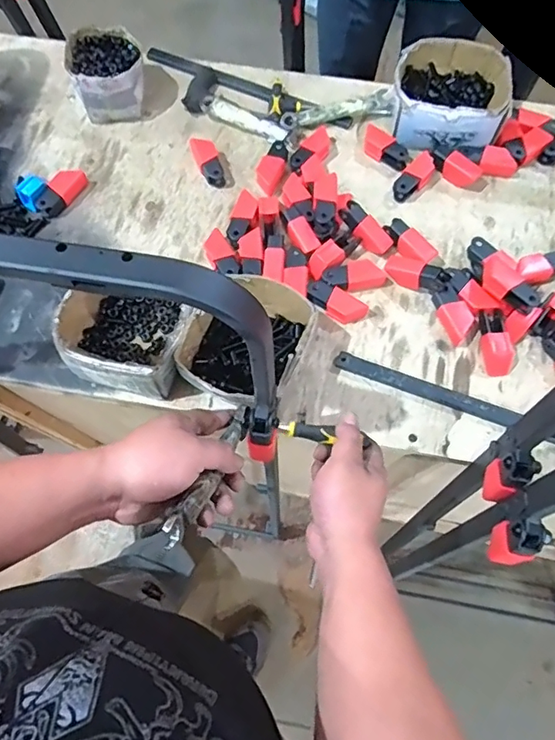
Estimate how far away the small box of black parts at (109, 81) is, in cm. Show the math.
Edges: (104, 29), (104, 123)
Actual size ≈ 15.4 cm
Size in pixels = 123 − 29 = 94 px
Focal length ≈ 510 px
Depth = focal length × actual size ÷ size in pixels = 510 × 15.4 ÷ 94 = 83.6 cm
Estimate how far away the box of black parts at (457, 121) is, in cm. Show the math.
Edges: (395, 93), (512, 93)
Actual size ≈ 18.8 cm
Size in pixels = 512 − 395 = 117 px
Depth = focal length × actual size ÷ size in pixels = 510 × 18.8 ÷ 117 = 81.9 cm
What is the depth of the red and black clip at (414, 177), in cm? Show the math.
Edges: (433, 158), (393, 198)
Actual size ≈ 8.4 cm
Size in pixels = √((433 − 393)² + (198 − 158)²) = 57 px
Depth = focal length × actual size ÷ size in pixels = 510 × 8.4 ÷ 57 = 75.2 cm
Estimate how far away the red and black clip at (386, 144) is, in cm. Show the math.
Edges: (364, 132), (410, 160)
Actual size ≈ 8.4 cm
Size in pixels = √((410 − 364)² + (160 − 132)²) = 54 px
Depth = focal length × actual size ÷ size in pixels = 510 × 8.4 ÷ 54 = 79.3 cm
